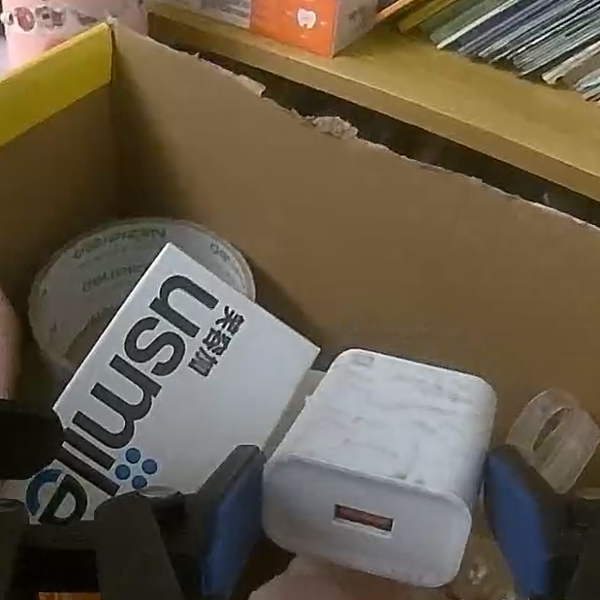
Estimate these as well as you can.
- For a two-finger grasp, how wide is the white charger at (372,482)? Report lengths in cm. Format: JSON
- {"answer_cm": 4}
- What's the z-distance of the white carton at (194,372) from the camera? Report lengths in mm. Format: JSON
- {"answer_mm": 185}
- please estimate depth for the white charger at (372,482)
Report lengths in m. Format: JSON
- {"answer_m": 0.12}
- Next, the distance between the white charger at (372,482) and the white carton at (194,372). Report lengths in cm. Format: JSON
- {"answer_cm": 8}
